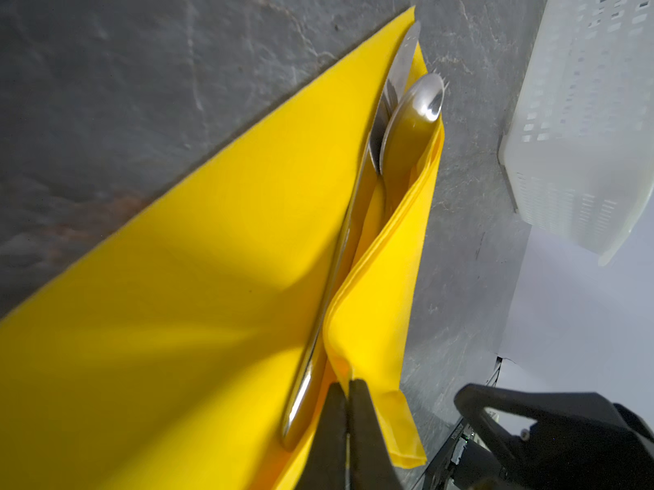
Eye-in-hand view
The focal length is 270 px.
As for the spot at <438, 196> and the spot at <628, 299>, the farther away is the spot at <628, 299>.
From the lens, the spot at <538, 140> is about twenty-three centimetres away.
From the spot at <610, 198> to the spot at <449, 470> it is thirty-six centimetres.
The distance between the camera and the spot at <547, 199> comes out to twenty-seven centimetres.
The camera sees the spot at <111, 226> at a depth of seven centimetres.
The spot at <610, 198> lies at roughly twenty centimetres from the camera.
